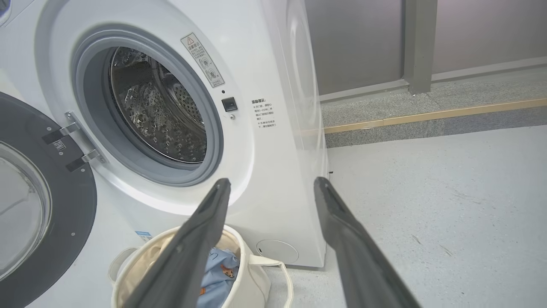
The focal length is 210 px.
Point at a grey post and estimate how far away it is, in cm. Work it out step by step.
Pixel: (419, 42)
Edges: (404, 47), (433, 47)
Apparent size = 433 − 404 = 29 px
Physical size ≈ 13.2 cm
Distance from the camera = focal length × physical size / apparent size = 210 × 13.2 / 29 = 95.6 cm
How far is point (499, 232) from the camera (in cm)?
52.9
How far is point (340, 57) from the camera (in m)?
1.175
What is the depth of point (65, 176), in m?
0.471
